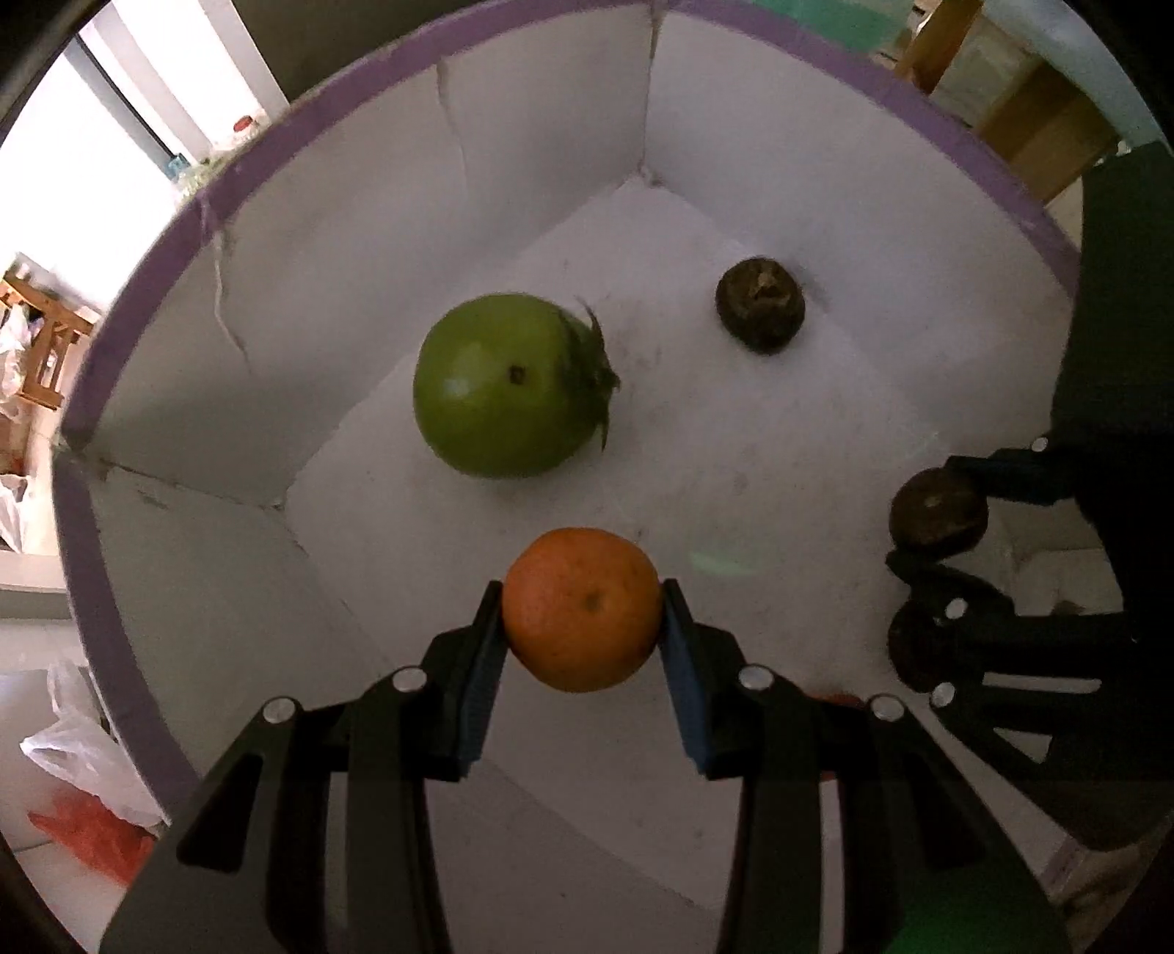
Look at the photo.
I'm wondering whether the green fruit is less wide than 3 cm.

no

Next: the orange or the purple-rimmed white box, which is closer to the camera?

the orange

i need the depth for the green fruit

11.4 cm

